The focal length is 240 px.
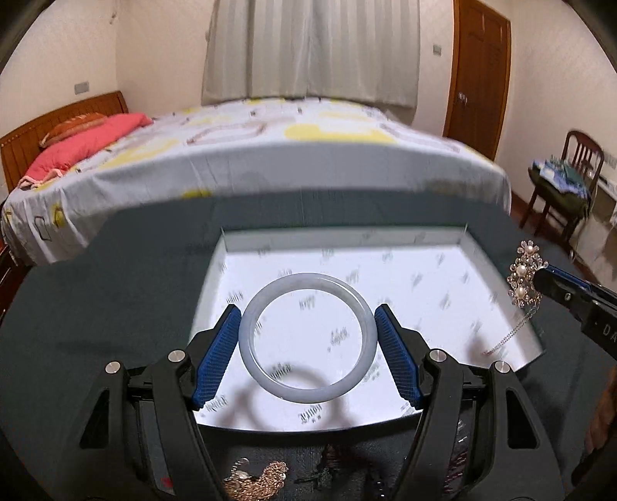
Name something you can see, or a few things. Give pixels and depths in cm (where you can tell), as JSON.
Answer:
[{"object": "wooden chair", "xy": [558, 198]}, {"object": "bed", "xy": [270, 154], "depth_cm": 44.9}, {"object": "white box tray", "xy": [496, 327], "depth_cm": 19.1}, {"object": "pale jade bangle", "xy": [251, 320]}]

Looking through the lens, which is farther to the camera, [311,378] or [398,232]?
[398,232]

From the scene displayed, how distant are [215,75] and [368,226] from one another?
5.934ft

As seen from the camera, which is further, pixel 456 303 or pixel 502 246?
pixel 502 246

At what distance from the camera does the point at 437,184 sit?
1.604 ft

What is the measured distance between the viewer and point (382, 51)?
1260mm

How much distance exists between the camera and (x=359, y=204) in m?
0.42

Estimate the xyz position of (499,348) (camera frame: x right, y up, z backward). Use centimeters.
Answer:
(19.8, -10.4, -17.0)

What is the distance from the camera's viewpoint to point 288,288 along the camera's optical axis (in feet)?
0.44

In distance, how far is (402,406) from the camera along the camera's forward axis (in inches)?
5.71

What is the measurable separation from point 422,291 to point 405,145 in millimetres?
371

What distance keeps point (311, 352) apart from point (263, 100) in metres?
1.80

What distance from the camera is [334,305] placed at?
226mm

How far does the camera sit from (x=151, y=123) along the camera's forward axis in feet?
3.85

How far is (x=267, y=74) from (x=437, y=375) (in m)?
1.87

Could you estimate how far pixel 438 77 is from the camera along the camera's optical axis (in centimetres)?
142.5

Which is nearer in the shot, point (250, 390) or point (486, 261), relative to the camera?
point (250, 390)

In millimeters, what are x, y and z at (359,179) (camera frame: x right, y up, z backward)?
(106, 145, -476)
